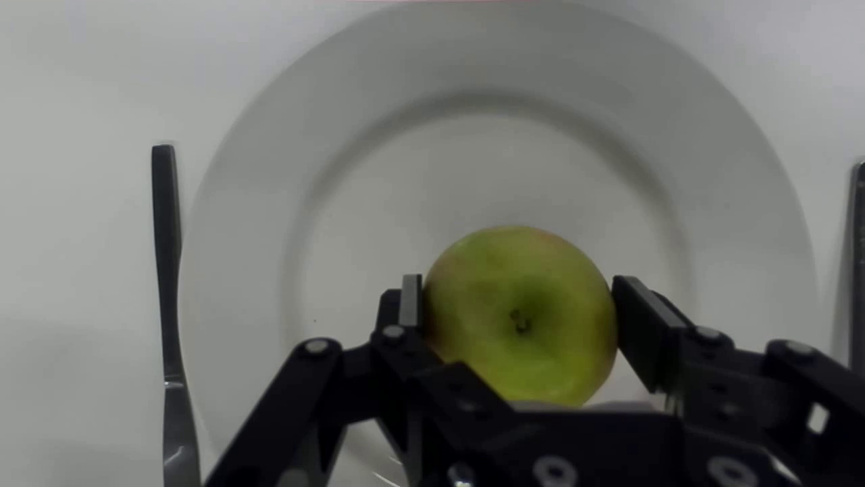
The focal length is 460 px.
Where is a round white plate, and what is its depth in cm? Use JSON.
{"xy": [470, 117], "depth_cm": 20.7}
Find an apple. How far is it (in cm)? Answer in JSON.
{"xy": [517, 298], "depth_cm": 14.6}
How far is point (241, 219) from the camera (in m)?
0.199
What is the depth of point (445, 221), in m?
0.207
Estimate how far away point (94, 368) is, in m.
0.221
